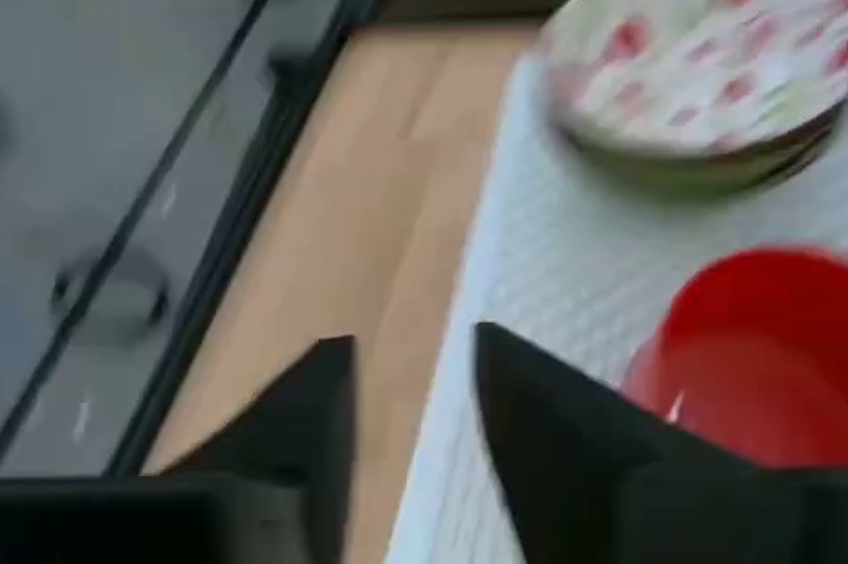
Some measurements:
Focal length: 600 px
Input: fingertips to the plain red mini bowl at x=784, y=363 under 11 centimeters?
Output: no
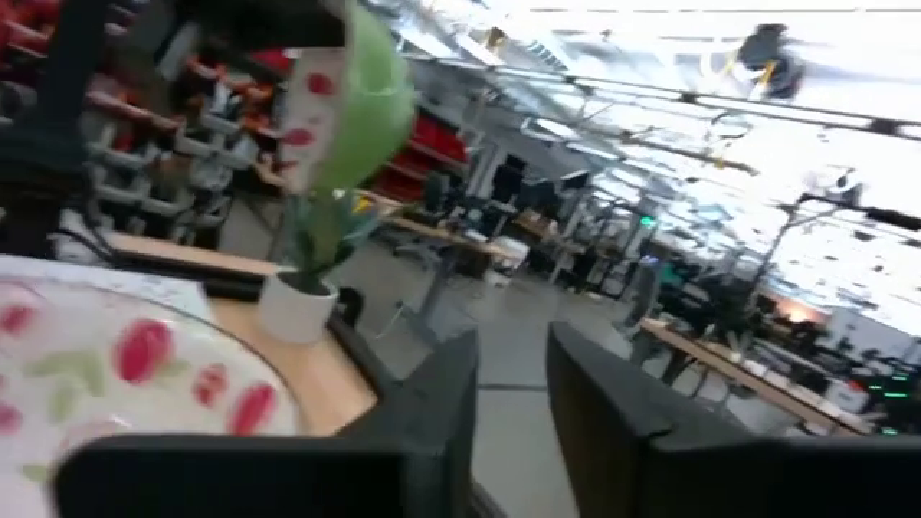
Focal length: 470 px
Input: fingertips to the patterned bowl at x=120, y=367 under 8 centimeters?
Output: no
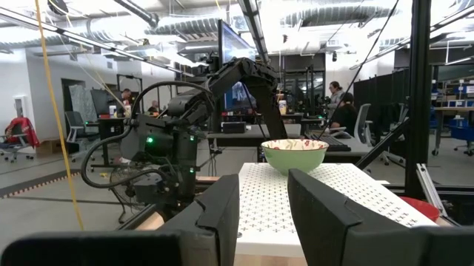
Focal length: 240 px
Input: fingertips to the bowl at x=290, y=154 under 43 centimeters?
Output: yes
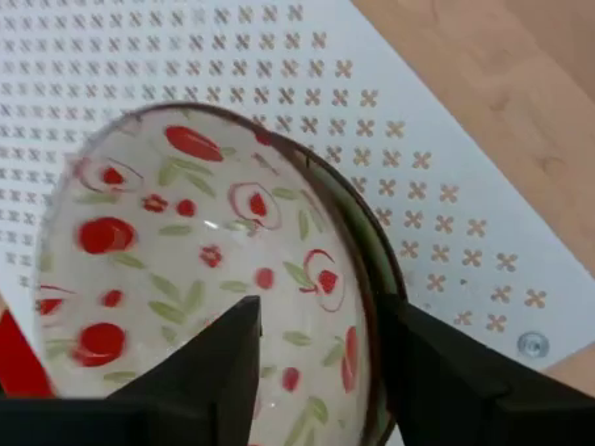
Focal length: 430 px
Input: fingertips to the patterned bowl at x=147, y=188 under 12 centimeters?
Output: yes
